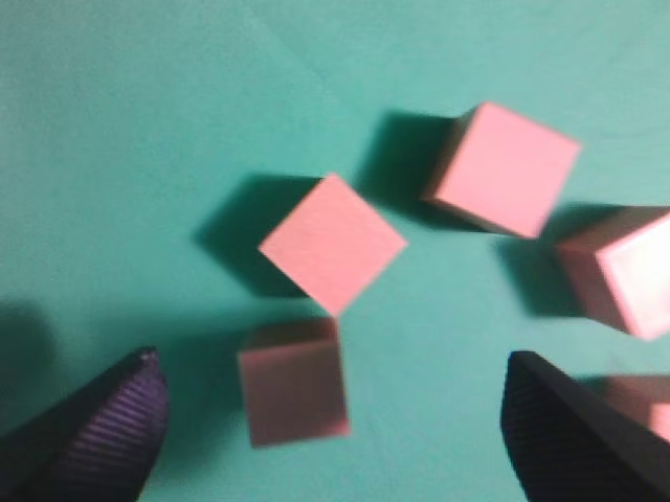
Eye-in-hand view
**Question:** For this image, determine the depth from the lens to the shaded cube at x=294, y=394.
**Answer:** 147 mm

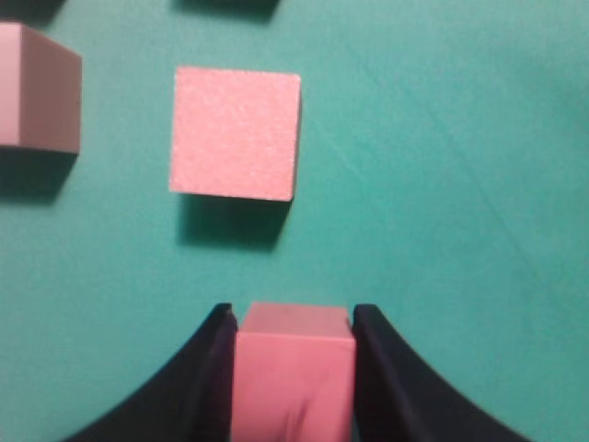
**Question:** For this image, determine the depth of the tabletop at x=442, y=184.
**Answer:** 141 mm

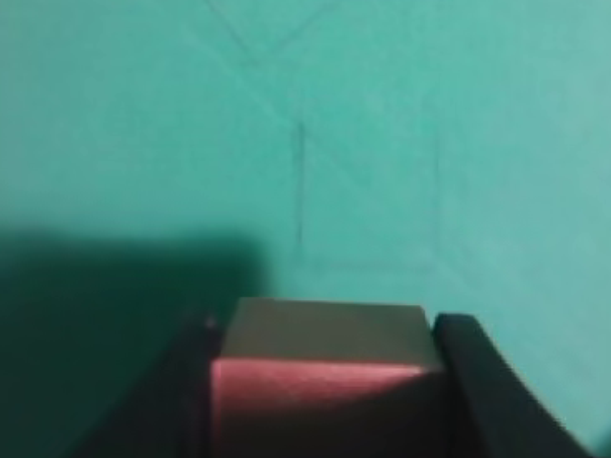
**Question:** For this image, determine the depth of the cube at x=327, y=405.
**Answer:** 101 mm

